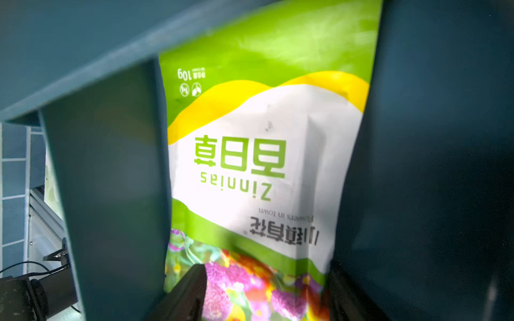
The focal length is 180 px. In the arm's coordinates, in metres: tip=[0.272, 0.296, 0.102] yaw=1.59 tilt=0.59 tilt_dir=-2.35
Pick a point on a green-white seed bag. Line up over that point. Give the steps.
Green-white seed bag: at (250, 139)
Going straight down, the gripper lands at: (262, 266)
Gap right in the picture ≈ -0.004 m
Gap up in the picture ≈ 0.063 m
Picture right, in the arm's axes = (cos(yaw), sin(yaw)) = (cos(1.59), sin(1.59)) = (-0.019, 1.000)
Picture up, in the arm's axes = (-sin(yaw), cos(yaw)) = (-1.000, -0.019)
Move = gap right × picture right + gap up × picture up = -0.004 × (-0.019, 1.000) + 0.063 × (-1.000, -0.019) = (-0.063, -0.005) m
Goal = tip + move = (0.272, 0.296) + (-0.063, -0.005) = (0.209, 0.291) m
Distance to move = √((-0.063)² + (-0.005)²) = 0.063 m
Already lined up (within 0.02 m)? 0.063 ≥ 0.02, so no
